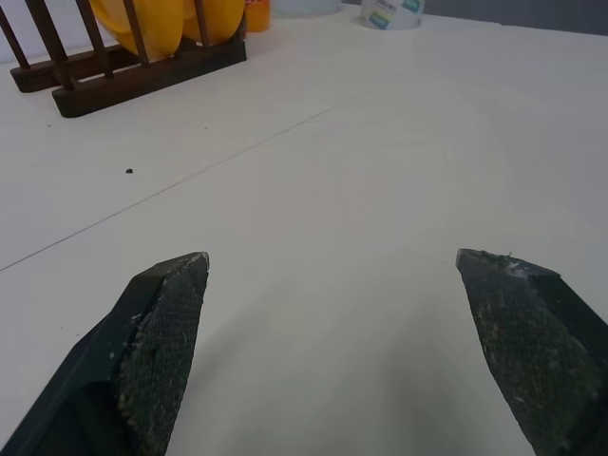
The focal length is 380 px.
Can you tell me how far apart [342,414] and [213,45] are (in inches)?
15.80

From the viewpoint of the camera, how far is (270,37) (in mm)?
497

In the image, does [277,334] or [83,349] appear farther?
[277,334]

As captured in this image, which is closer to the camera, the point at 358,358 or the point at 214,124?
the point at 358,358

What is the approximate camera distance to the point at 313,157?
0.25 meters

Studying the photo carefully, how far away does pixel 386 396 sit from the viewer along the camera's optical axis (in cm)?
12.3

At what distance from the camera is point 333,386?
0.420ft

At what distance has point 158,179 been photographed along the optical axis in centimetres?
23.5

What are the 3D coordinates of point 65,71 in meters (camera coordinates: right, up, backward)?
(-0.204, 0.136, -0.319)

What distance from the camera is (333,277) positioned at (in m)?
0.17

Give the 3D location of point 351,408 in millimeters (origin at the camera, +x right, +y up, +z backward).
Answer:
(16, -59, -122)

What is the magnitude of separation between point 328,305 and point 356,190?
8.6 cm

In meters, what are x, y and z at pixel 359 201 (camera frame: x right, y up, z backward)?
(0.032, 0.015, -0.210)

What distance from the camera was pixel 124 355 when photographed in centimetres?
6.0

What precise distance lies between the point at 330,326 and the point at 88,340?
3.79 inches

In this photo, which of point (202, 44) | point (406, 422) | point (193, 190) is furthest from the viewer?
point (202, 44)

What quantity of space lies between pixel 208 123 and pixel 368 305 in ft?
0.69

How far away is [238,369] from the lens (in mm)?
132

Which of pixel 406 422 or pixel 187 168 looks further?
pixel 187 168

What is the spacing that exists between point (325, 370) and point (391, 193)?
11.7 centimetres

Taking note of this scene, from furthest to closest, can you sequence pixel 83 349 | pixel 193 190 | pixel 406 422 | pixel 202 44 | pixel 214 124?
1. pixel 202 44
2. pixel 214 124
3. pixel 193 190
4. pixel 406 422
5. pixel 83 349

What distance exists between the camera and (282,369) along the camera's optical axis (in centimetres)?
13.3
